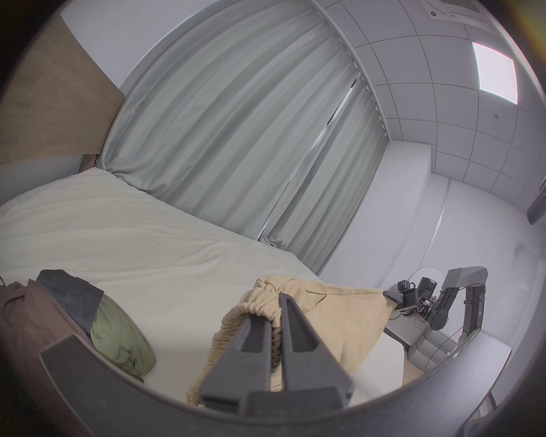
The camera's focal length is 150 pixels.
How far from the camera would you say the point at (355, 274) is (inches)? 76.0 inches
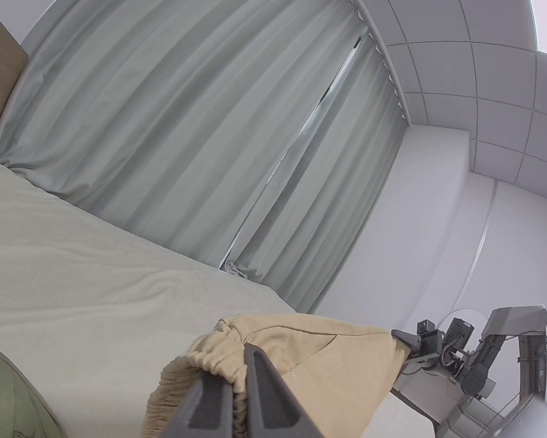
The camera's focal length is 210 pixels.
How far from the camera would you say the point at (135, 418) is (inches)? 7.0 inches
